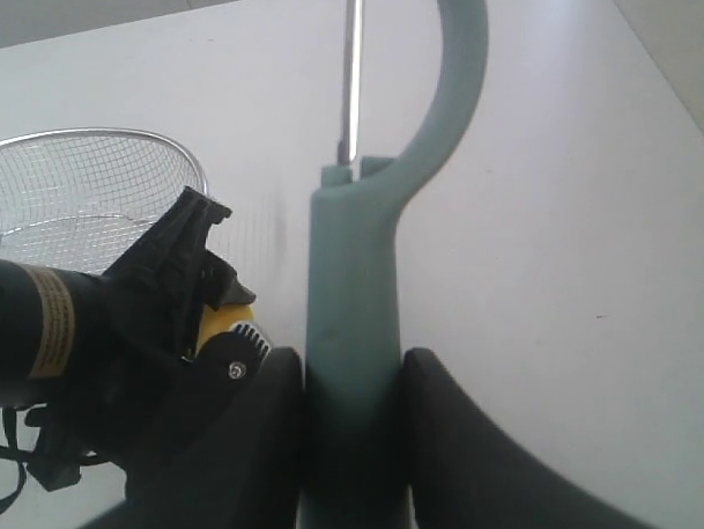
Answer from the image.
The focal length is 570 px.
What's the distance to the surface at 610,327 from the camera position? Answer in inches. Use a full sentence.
The camera's distance to the surface at 610,327 comes out to 14.9 in.
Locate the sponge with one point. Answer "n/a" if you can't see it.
n/a
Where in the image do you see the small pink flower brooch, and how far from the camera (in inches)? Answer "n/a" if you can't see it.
n/a
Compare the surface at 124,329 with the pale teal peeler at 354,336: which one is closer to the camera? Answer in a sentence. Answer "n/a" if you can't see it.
Of the surface at 124,329 and the pale teal peeler at 354,336, nearest the camera position is the pale teal peeler at 354,336.
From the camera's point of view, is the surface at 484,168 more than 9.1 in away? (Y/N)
Y
